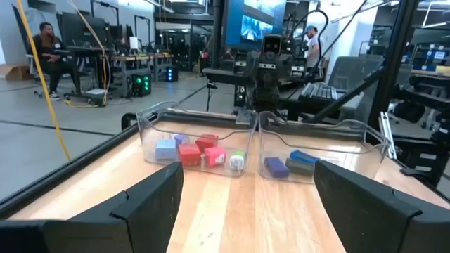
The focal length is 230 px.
> Let's figure out how wide the red block located at (188, 150) is. I need it in inches.
1.7
> Please tell me the depth of the red block located at (188, 150) as seen from the camera. I need it in inches.
18.8
> Compute the depth of the tray located at (209, 146) in camera coordinates. I need it in inches.
20.2
